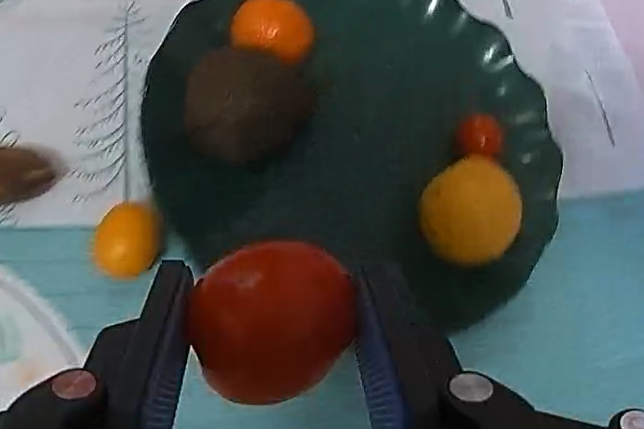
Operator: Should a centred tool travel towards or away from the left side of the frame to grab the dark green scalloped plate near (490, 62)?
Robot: away from
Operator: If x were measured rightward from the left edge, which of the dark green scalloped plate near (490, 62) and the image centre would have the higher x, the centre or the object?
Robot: the object
